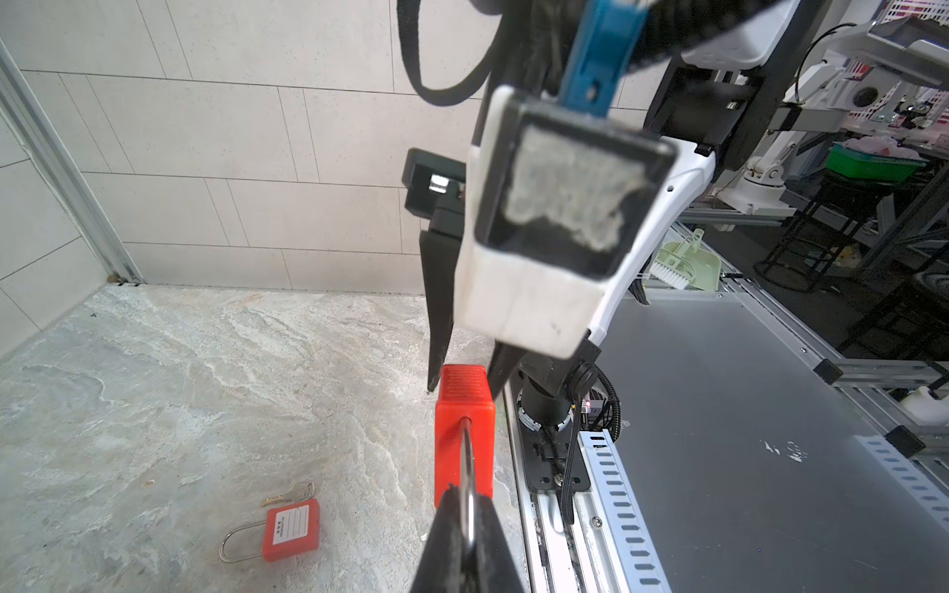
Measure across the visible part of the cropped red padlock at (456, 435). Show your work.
Actual size ≈ 2.0 cm
Edge pixels: (435, 435), (494, 437)
Size in the image = √((494 − 435)² + (437 − 435)²) = 59 px
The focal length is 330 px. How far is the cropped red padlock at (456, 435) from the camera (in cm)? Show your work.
Depth = focal length × actual size ÷ size in the image = 330 × 2.0 ÷ 59 = 11.2 cm
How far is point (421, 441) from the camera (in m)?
0.42
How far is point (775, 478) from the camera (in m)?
0.40
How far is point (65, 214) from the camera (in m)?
0.57
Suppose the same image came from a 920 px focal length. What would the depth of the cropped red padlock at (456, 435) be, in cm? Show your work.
Depth = focal length × actual size ÷ size in the image = 920 × 2.0 ÷ 59 = 31.2 cm
